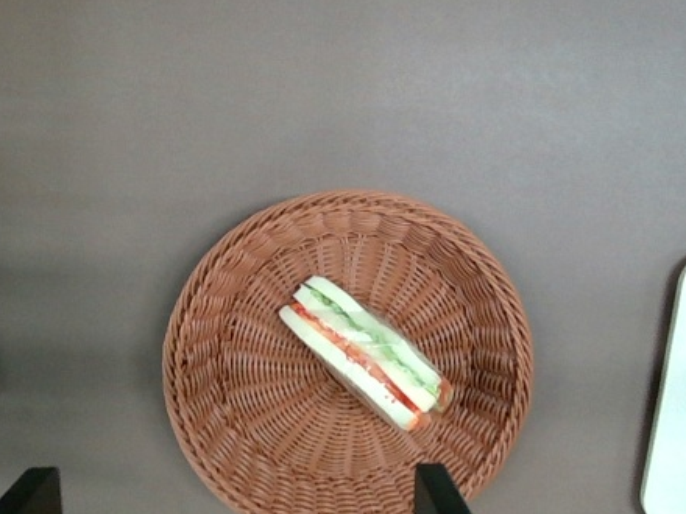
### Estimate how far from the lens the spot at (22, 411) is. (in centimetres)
51.6 centimetres

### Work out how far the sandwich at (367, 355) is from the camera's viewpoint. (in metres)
0.435 metres

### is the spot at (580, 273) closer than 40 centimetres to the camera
no

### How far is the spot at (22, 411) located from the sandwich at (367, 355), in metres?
0.318 metres

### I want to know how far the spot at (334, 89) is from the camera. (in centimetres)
49.7 centimetres

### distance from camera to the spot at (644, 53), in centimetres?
51.3 centimetres

